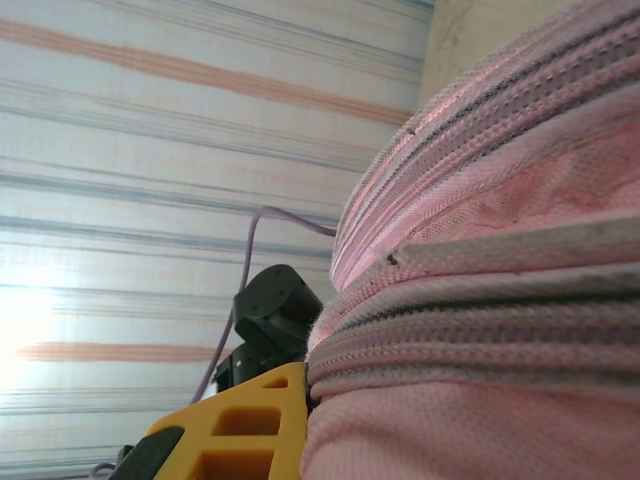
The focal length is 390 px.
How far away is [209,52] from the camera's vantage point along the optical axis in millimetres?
659

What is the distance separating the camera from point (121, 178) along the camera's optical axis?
0.66 m

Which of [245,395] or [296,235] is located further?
[296,235]

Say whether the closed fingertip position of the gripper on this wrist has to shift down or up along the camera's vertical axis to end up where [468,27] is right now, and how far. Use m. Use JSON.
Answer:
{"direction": "up", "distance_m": 0.363}

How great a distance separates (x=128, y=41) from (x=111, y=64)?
45 millimetres

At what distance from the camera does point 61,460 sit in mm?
728

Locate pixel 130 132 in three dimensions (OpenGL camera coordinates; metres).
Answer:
(-0.318, 0.177, -0.646)

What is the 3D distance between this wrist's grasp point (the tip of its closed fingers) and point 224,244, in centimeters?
67.1

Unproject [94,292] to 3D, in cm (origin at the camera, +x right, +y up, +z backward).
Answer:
(-40.0, -9.4, -68.2)

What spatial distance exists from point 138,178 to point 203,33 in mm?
267

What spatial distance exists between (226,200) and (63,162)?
265 mm

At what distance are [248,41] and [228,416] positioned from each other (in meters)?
0.72

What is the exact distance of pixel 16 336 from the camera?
661mm

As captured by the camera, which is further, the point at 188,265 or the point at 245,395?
the point at 188,265

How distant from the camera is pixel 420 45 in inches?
29.98

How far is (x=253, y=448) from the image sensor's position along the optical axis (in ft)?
0.19

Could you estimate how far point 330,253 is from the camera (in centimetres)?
80.1

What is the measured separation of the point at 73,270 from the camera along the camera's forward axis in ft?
2.18

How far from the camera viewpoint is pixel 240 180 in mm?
722

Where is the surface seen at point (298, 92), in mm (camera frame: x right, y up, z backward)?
(-43, 271, -722)

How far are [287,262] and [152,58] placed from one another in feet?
1.40

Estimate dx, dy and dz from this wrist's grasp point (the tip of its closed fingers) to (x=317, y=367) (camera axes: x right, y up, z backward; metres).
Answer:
(-0.002, 0.011, 0.019)

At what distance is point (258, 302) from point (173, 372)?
0.54 meters

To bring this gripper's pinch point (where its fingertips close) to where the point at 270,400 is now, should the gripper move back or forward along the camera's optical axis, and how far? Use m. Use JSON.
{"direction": "back", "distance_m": 0.022}

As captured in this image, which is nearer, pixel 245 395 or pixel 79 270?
pixel 245 395
